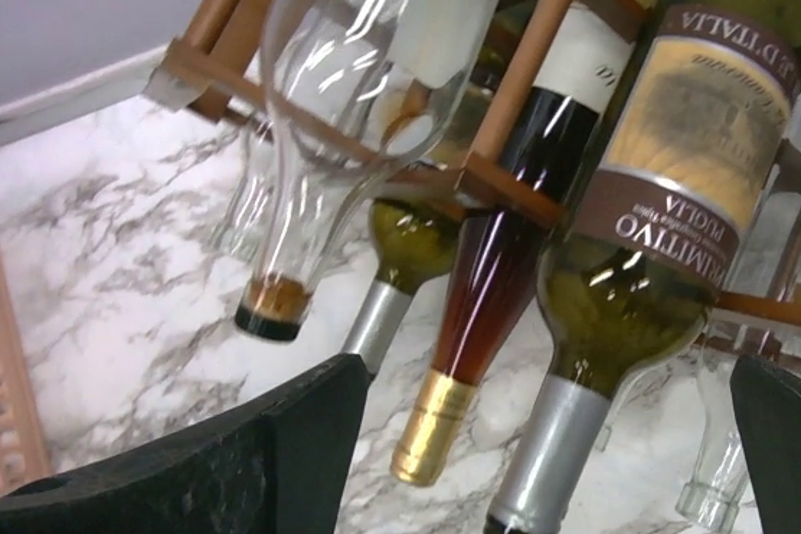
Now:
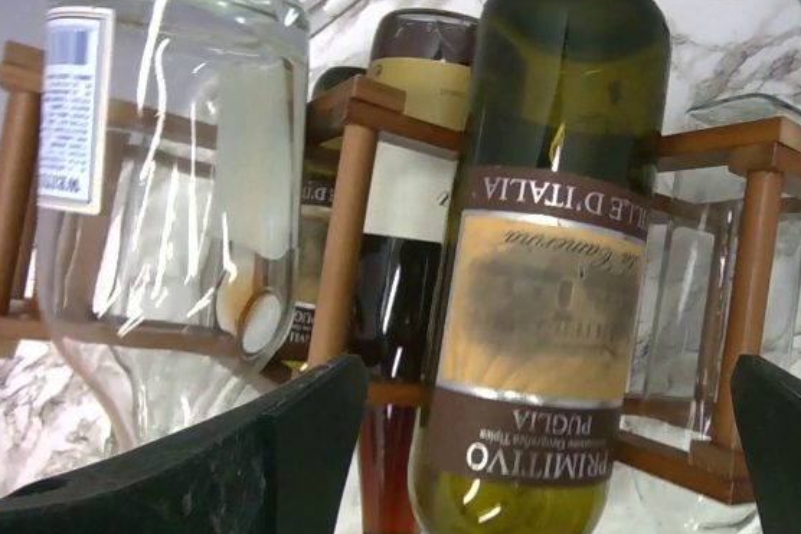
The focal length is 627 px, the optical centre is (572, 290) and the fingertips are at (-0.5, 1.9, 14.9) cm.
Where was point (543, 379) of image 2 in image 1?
[699, 177]
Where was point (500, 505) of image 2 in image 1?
[630, 279]
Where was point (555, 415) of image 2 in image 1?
[699, 211]
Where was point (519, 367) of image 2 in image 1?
[681, 161]
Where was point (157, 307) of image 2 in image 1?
[324, 90]
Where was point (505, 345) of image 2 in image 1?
[674, 140]
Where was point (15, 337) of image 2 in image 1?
[209, 77]
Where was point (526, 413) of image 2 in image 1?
[677, 201]
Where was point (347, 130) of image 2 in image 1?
out of view
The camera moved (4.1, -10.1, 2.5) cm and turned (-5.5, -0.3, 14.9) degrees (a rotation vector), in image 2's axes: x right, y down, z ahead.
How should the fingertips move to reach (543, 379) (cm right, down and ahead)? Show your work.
Match in image 1: (699, 177)
Lens distortion: small
Corrected for the turn = (699, 177) rotated by (5.5, 0.3, -14.9) degrees = (663, 84)
Disparity in y = 84 − 379 = -295 px
Pixels from centre = 84 − 290 = -206 px
Depth = (focal length × move down − pixels from centre × move ahead) / disparity = (627 × (-10.1) − (-206) × 2.5) / (-295) = (-6332.7 − (-515)) / (-295) = -5817.7 / (-295) = 19.7 cm
Right of the camera = (x − centre x) × depth / focal length = (543 − 572) × 19.7 / 627 = -0.9 cm
Down from the camera = (y − centre y) × depth / focal length = (379 − 290) × 19.7 / 627 = 2.8 cm
Offset = (right, down, depth) − fingertips = (-0.9, 2.8, 19.7) − (-0.5, 1.9, 14.9) = (-0.4, 0.9, 4.8) cm
Would the fingertips close on that exact spot? no
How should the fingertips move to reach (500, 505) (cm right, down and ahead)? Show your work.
Match in image 1: (630, 279)
Lens distortion: small
Corrected for the turn = (630, 279) rotated by (5.5, 0.3, -14.9) degrees = (621, 204)
Disparity in y = 204 − 505 = -301 px
Pixels from centre = 204 − 290 = -86 px
Depth = (focal length × move down − pixels from centre × move ahead) / disparity = (627 × (-10.1) − (-86) × 2.5) / (-301) = (-6332.7 − (-215)) / (-301) = -6117.7 / (-301) = 20.3 cm
Right of the camera = (x − centre x) × depth / focal length = (500 − 572) × 20.3 / 627 = -2.3 cm
Down from the camera = (y − centre y) × depth / focal length = (505 − 290) × 20.3 / 627 = 7.0 cm
Offset = (right, down, depth) − fingertips = (-2.3, 7.0, 20.3) − (-0.5, 1.9, 14.9) = (-1.8, 5.1, 5.4) cm
Would the fingertips close on that exact spot? no
